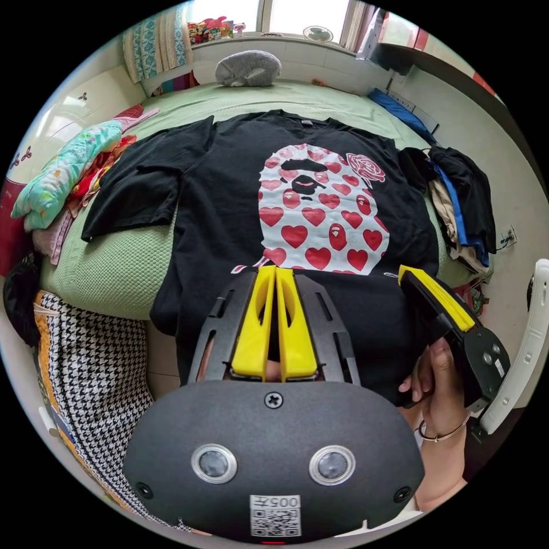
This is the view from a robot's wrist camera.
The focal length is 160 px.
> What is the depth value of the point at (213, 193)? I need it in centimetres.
27 centimetres.
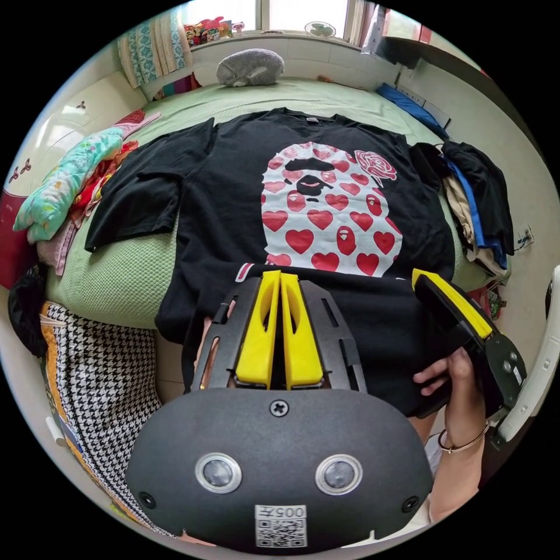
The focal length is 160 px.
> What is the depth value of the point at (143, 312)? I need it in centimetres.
25 centimetres.
